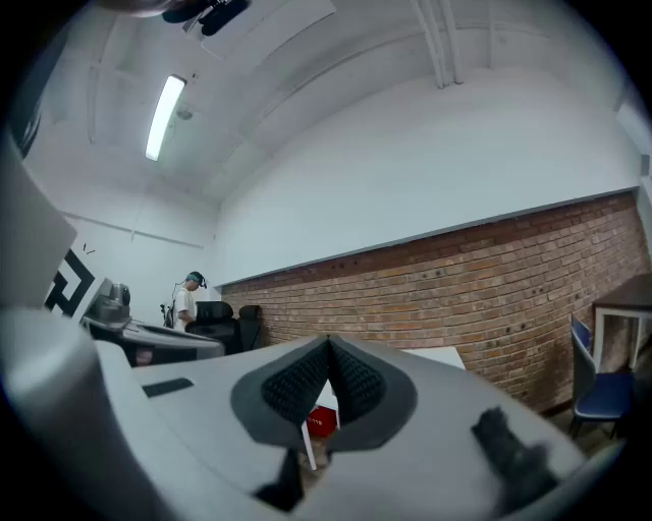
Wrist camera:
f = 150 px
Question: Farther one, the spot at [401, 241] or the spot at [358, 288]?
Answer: spot at [358, 288]

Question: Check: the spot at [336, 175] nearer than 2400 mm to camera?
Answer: Yes

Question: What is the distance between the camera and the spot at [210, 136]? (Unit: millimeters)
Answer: 1501

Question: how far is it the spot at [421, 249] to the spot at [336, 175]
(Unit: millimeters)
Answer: 888

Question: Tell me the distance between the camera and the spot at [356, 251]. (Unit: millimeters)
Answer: 1037

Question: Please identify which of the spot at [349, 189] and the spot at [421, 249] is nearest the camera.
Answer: spot at [421, 249]

